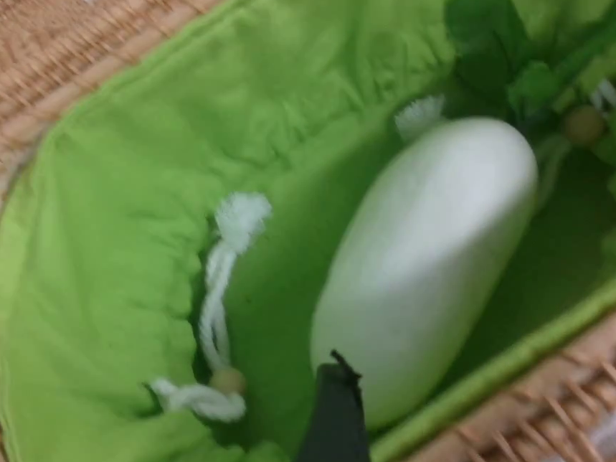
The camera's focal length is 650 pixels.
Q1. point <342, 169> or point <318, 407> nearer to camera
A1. Point <318, 407>.

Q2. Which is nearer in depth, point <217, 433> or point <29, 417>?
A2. Point <29, 417>.

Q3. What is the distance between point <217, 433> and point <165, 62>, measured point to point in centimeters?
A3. Roughly 13.7 cm.

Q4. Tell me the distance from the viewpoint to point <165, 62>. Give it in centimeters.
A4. Roughly 19.8 cm.

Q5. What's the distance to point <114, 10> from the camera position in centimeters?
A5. Roughly 21.5 cm.

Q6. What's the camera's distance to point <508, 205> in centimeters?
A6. Roughly 21.0 cm.

